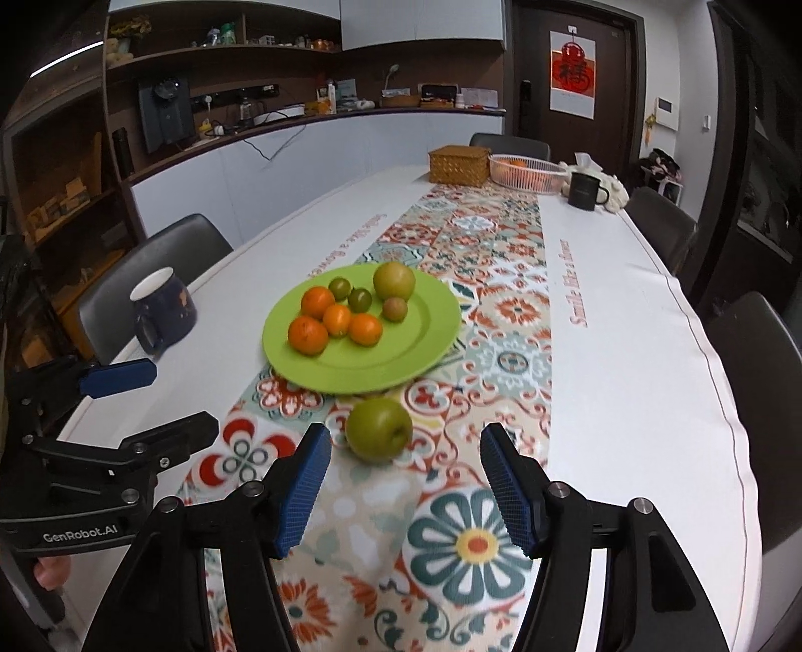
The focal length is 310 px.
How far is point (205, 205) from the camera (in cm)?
86.2
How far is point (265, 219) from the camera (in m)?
1.169
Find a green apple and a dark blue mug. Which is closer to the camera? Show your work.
Green apple: at (377, 426), depth ≈ 20.4 cm
Dark blue mug: at (165, 311), depth ≈ 31.2 cm
Depths: 20.4 < 31.2
Closer to the camera: green apple
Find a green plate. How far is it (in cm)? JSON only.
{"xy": [410, 347], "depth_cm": 30.9}
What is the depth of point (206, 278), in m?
0.467
